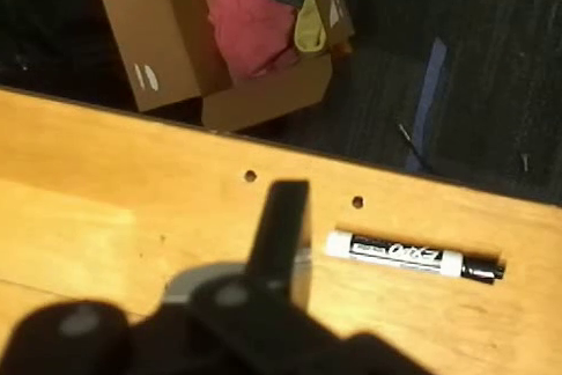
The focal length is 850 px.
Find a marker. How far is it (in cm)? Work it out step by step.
Location: (348, 247)
Endpoints: (326, 241), (504, 273)
Size in pixels = √((504 − 326)² + (273 − 241)²) = 181 px
Actual size ≈ 12.4 cm
Distance from the camera = focal length × actual size / size in pixels = 850 × 12.4 / 181 = 58.2 cm
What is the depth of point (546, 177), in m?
1.576
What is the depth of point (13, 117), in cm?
64.1
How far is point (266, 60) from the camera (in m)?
1.571
